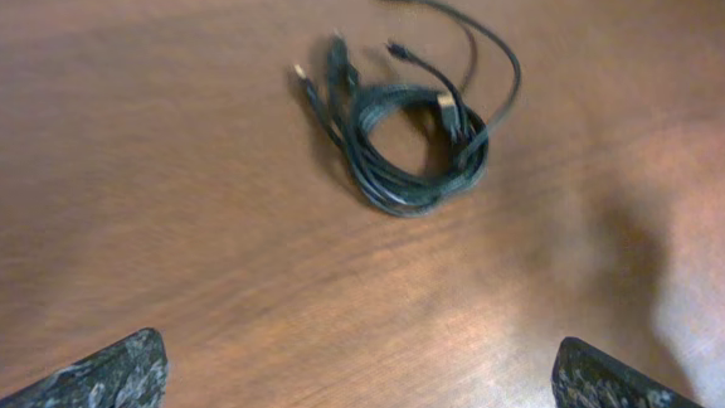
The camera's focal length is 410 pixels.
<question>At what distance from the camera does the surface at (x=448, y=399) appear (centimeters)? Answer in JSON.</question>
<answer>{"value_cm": 28.1}</answer>
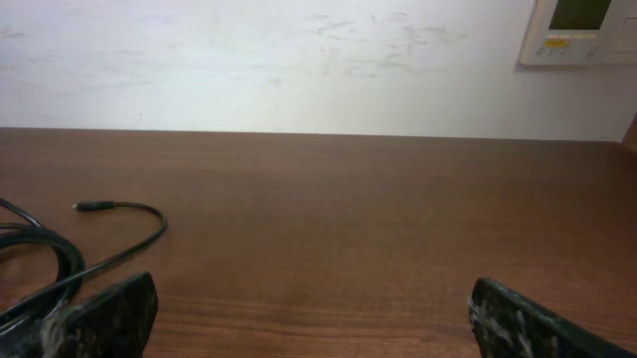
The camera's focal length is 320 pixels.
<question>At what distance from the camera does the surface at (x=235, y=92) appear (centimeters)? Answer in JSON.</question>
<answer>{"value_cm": 59.5}</answer>
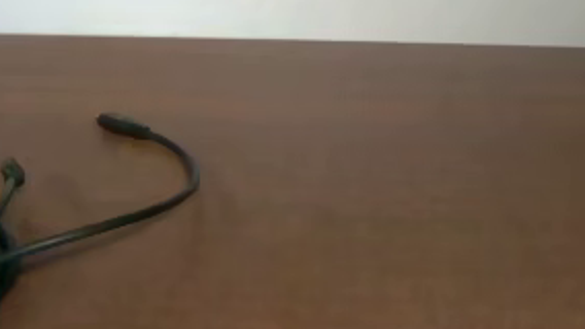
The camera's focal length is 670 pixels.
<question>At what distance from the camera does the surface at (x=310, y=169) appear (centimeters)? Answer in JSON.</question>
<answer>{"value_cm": 44.6}</answer>
